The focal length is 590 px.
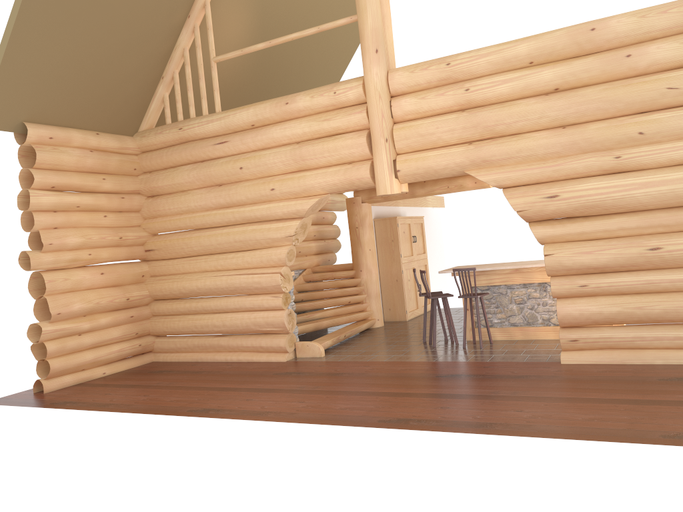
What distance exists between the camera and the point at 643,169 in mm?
7608

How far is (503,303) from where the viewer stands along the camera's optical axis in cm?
1009

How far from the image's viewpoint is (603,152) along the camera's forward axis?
7745 mm

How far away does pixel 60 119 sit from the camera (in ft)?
32.9

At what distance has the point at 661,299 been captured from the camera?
7478 mm

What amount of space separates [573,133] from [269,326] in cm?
571

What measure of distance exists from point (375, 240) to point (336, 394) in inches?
260

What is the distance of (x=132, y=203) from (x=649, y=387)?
9074 mm

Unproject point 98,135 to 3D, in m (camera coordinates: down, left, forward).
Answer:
(-2.19, 4.41, 10.72)

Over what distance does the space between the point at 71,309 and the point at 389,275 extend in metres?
6.81

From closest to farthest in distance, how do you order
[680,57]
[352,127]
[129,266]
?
[680,57]
[352,127]
[129,266]

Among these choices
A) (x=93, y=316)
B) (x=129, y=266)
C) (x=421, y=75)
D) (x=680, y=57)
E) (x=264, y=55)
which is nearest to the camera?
(x=680, y=57)

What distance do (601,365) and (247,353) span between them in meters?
5.85

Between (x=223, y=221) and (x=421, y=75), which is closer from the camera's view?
(x=421, y=75)

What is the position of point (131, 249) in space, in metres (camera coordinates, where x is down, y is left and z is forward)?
(-0.13, 4.02, 11.32)

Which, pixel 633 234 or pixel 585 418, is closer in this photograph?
pixel 585 418

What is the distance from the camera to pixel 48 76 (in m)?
9.37

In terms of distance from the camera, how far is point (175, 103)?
1188 centimetres

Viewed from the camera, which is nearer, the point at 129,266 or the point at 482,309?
the point at 482,309

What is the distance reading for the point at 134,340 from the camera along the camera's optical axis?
36.8 ft

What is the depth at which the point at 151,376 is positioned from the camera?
33.0 ft

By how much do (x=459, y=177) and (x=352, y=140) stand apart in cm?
346

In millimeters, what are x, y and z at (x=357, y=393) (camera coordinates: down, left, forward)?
(1748, -208, 7543)
